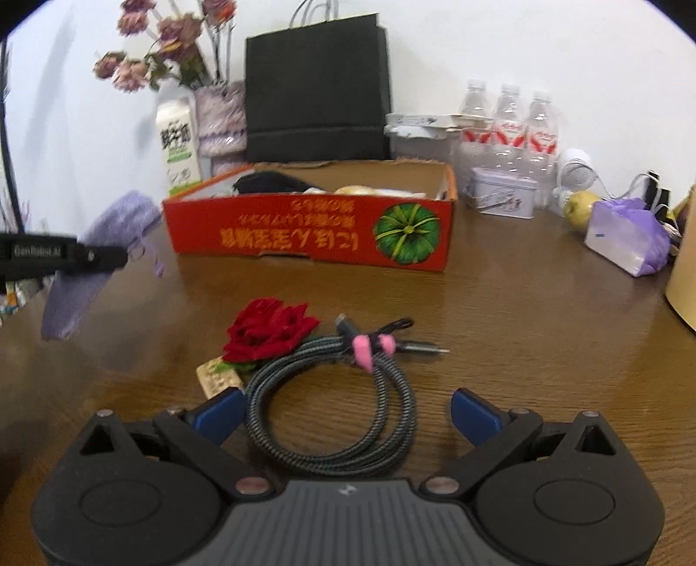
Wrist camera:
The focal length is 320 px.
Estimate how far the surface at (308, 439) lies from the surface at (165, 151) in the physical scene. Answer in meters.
about 0.610 meters
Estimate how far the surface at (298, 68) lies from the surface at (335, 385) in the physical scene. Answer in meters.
about 0.514 meters
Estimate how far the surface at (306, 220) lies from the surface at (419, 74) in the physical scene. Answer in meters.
about 0.429 meters
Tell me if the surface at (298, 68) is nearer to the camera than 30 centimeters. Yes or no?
no
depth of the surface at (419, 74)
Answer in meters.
about 0.465 meters
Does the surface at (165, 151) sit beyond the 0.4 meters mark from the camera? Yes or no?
yes
